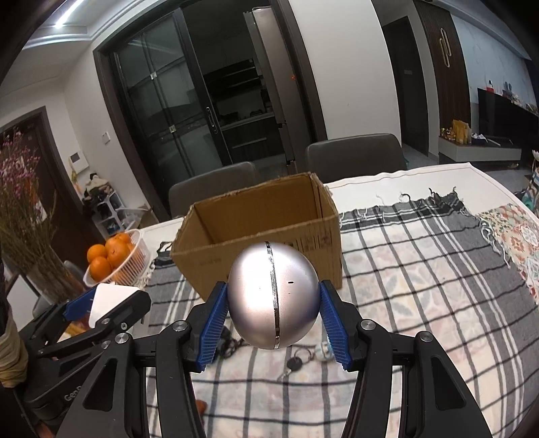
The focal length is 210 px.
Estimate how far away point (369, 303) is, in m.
0.286
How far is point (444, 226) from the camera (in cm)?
34.7
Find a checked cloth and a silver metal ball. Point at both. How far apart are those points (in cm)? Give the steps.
Checked cloth: at (420, 267), depth ≈ 30.1 cm
Silver metal ball: at (274, 294), depth ≈ 9.9 cm
Gap in the image plane ≈ 26.6 cm
Depth gap = 30.1 - 9.9 = 20.2 cm
Straight-line distance = sqrt(gap in the image plane^2 + depth gap^2) = sqrt(26.6^2 + 20.2^2) = 33.4 cm
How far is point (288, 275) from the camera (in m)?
0.105
